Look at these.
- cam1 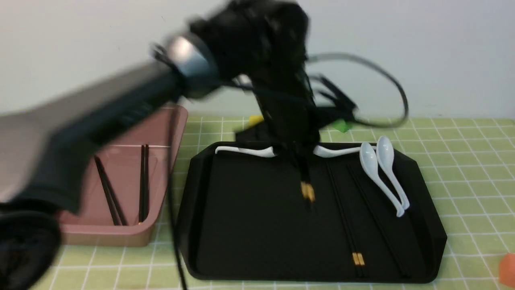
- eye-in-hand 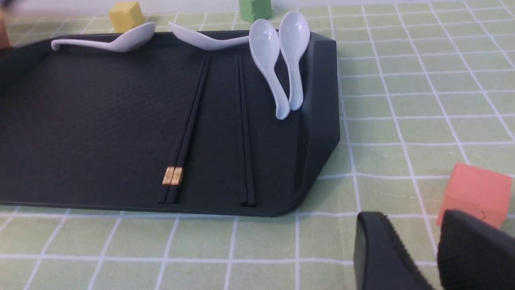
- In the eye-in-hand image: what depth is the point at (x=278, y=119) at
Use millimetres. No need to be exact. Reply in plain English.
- I'd say 382 mm.
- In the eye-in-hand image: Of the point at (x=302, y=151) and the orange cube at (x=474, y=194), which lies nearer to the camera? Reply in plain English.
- The orange cube at (x=474, y=194), I think.
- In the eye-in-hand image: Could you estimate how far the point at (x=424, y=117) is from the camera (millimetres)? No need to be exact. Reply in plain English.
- It's about 371 mm away.
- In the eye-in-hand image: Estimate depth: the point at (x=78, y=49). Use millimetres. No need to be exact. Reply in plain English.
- That's 558 mm.
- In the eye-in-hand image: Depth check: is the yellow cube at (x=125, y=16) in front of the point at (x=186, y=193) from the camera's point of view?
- no
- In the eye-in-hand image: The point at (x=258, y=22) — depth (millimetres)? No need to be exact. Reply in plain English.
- About 474 mm from the camera.
